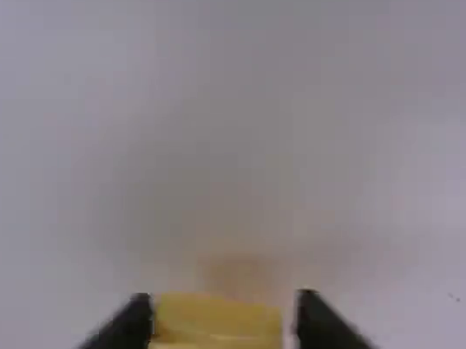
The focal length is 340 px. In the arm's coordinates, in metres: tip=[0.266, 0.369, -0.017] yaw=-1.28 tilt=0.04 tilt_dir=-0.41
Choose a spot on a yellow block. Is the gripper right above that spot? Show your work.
Yellow block: pixel (217, 347)
Spot straight below the gripper: (225, 269)
Error right in the image ~ -0.004 m
Error up in the image ~ -0.008 m
Image right, in the arm's axes = (cos(yaw), sin(yaw)) = (cos(-1.28), sin(-1.28)) = (0.287, -0.958)
Image up, in the arm's axes = (-sin(yaw), cos(yaw)) = (0.958, 0.287)
Move = error right * image right + error up * image up = -0.004 * (0.287, -0.958) + (-0.008) * (0.958, 0.287) = (-0.009, 0.002) m
Goal = tip + move = (0.266, 0.369) + (-0.009, 0.002) = (0.257, 0.371) m
Length of the move = sqrt((-0.009)**2 + 0.002**2) = 0.009 m
Lined up (within 0.02 m)? 0.009 < 0.02, so yes
